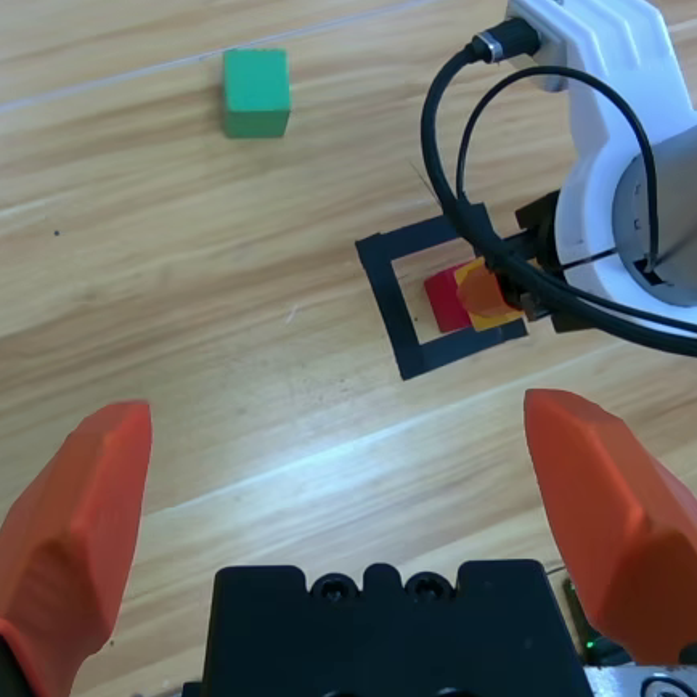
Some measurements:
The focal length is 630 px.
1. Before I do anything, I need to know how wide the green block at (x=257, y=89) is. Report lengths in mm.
approximately 41 millimeters
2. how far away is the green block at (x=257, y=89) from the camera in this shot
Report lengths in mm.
approximately 394 millimeters
